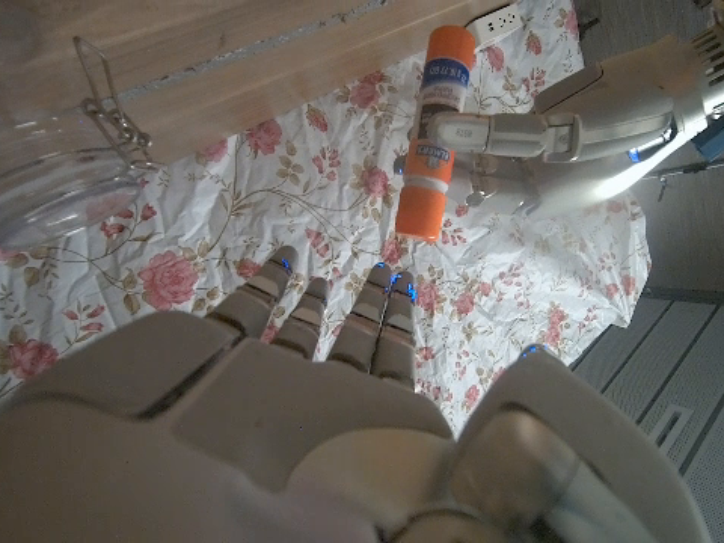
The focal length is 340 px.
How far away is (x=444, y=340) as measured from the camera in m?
0.716

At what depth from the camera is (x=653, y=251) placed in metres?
1.779

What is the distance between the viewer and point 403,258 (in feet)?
2.217

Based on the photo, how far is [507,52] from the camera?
2.511 ft

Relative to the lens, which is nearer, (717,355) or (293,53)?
(293,53)

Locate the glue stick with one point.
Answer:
[432,136]

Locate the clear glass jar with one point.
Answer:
(23, 166)

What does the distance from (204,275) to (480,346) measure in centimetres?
58.9

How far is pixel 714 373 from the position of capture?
1362 mm

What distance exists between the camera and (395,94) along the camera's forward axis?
67.3cm

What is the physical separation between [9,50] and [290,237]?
0.416m

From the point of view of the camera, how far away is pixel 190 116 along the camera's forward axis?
414mm

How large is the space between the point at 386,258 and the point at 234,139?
1.076ft

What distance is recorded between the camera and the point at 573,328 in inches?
35.55

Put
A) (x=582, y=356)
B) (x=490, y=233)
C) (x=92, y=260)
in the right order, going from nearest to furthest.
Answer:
(x=92, y=260) < (x=490, y=233) < (x=582, y=356)

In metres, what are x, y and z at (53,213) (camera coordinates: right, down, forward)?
(-0.149, -0.026, 0.174)

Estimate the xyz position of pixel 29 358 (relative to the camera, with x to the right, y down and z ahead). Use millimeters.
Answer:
(-456, 112, 492)

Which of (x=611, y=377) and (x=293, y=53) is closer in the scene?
(x=293, y=53)

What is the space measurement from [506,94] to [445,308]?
479mm
